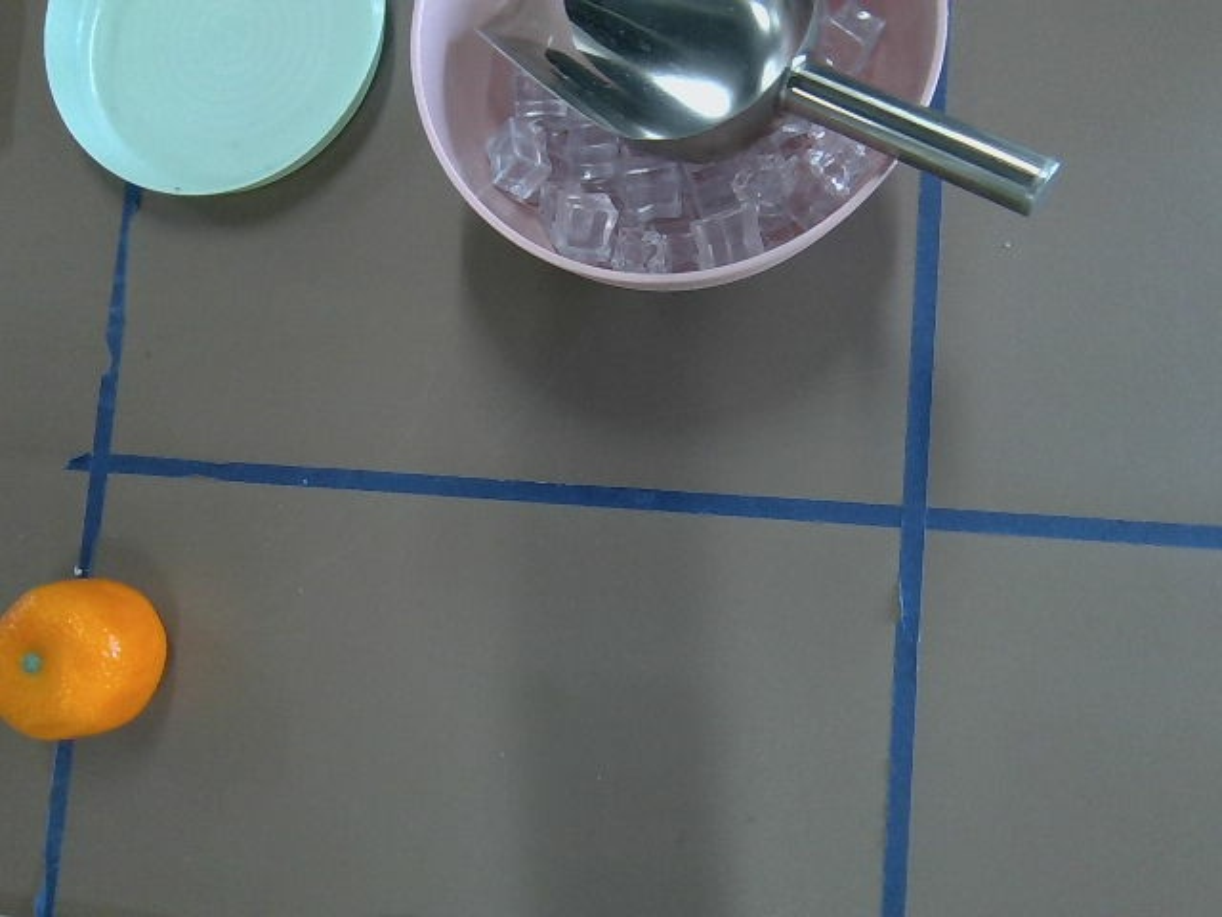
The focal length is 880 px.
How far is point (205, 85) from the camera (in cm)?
45.8
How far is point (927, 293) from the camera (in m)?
0.401
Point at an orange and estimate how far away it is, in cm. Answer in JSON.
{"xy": [83, 640], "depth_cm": 39.1}
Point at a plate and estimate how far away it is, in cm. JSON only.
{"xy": [193, 96], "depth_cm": 45.8}
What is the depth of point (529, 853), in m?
0.404
